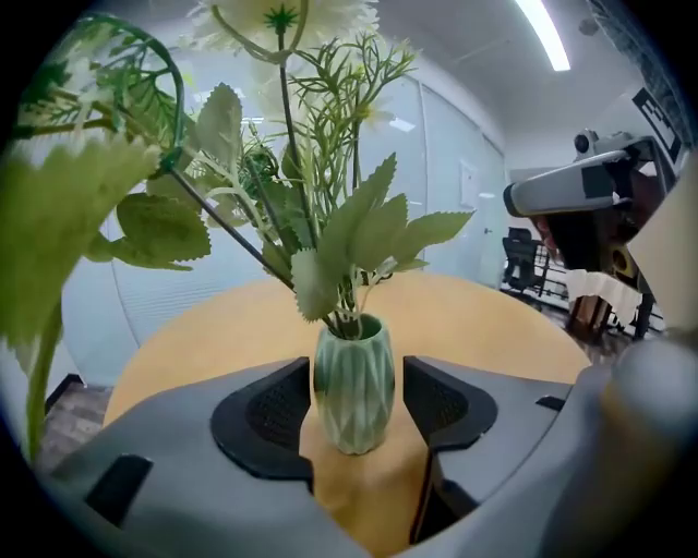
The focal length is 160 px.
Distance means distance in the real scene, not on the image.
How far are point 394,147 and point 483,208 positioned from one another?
1.414 metres

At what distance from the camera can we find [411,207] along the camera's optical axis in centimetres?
111.0

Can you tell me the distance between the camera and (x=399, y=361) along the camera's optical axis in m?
0.213

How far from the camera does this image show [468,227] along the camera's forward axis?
147.7cm

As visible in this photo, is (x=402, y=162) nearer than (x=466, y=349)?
No

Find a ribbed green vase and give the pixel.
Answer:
[352, 381]

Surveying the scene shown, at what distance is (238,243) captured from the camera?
723mm

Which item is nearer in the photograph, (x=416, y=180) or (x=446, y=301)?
(x=446, y=301)

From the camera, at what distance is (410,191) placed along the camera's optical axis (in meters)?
1.070

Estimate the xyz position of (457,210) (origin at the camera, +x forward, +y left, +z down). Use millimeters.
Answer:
(1344, -1000, -636)

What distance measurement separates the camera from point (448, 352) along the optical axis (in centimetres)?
22.1

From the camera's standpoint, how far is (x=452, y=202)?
4.230 ft

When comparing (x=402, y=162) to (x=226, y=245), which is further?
(x=402, y=162)

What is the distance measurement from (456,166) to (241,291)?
6.218 ft

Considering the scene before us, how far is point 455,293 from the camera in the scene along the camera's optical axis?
1.491 feet

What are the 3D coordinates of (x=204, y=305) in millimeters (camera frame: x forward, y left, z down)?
(384, 432, 82)

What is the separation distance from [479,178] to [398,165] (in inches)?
49.16

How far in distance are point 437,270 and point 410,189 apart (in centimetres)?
76.0
